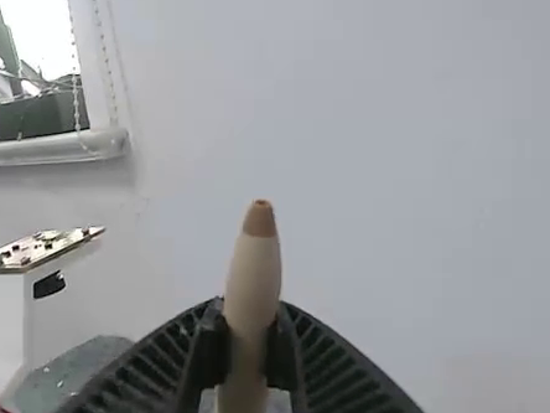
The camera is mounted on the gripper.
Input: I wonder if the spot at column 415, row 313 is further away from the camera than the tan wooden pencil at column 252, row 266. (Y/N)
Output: Y
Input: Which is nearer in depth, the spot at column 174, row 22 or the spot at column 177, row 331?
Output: the spot at column 177, row 331
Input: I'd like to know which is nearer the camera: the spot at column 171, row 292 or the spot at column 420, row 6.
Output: the spot at column 420, row 6
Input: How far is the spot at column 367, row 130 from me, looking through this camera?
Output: 43.9 cm
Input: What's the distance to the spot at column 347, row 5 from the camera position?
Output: 42.3 cm
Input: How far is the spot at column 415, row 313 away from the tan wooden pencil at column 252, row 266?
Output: 37.4 cm
